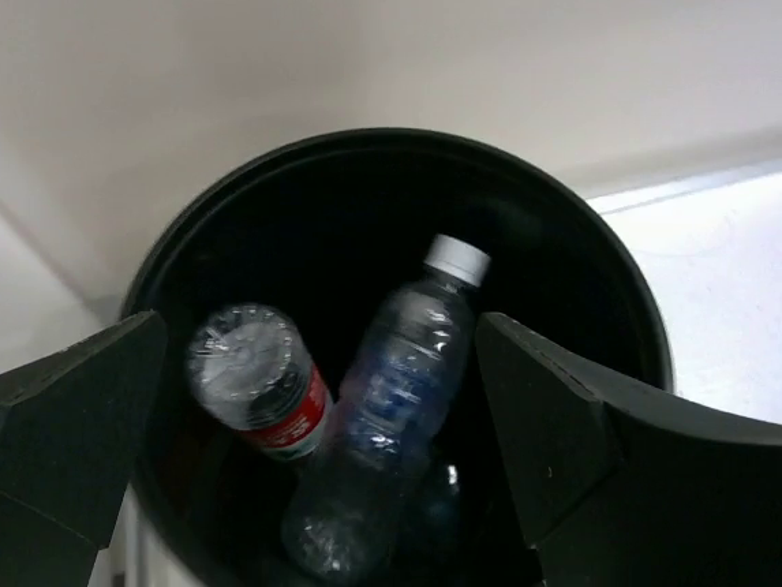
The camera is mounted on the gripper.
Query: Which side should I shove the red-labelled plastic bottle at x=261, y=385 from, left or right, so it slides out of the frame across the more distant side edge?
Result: Left.
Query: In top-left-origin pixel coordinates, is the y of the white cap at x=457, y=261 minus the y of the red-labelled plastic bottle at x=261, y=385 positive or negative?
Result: Negative.
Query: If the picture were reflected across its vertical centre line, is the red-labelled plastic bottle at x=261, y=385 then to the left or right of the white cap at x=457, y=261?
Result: Right.
